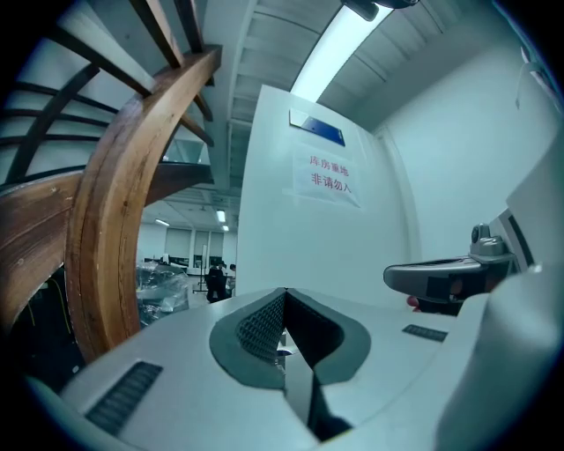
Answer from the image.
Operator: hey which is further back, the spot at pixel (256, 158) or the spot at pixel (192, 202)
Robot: the spot at pixel (192, 202)
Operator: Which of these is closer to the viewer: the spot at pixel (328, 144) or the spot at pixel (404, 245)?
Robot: the spot at pixel (328, 144)
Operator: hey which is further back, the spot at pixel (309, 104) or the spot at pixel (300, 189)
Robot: the spot at pixel (309, 104)
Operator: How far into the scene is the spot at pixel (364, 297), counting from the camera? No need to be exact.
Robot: 406 mm
